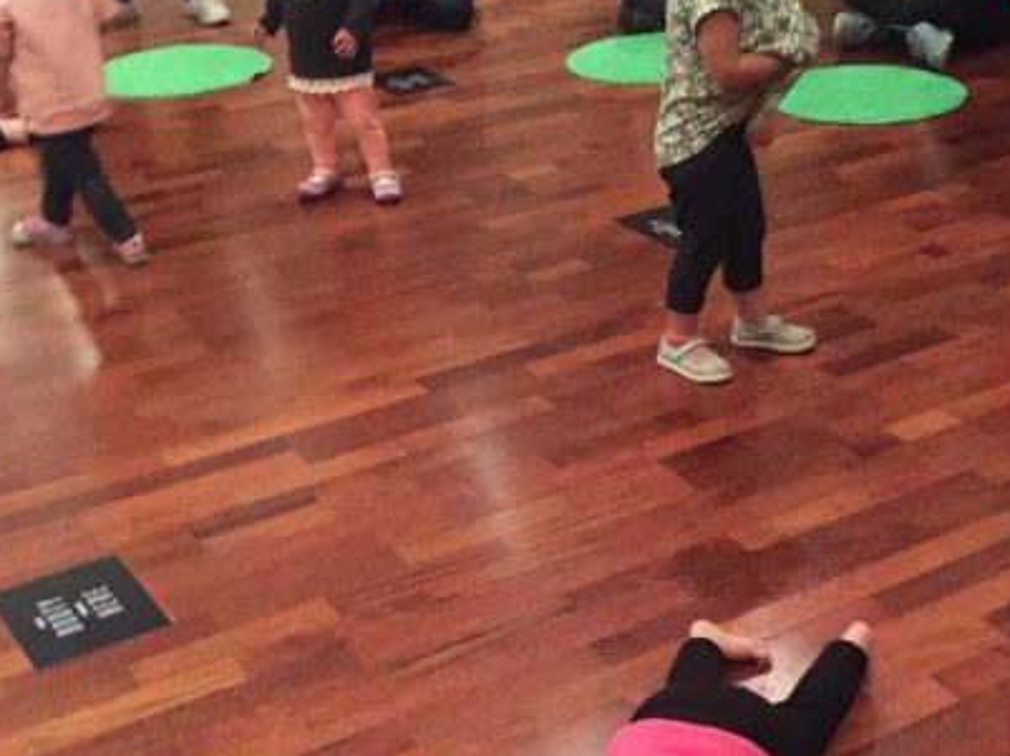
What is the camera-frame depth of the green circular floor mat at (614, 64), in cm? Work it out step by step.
Edges: (565, 60), (664, 60)
Physical size parallel to the image plane ≈ 32.2 cm
Apparent size = 664 − 565 = 99 px
Focal length ≈ 1540 px
Distance = focal length × physical size / apparent size = 1540 × 32.2 / 99 = 500.9 cm
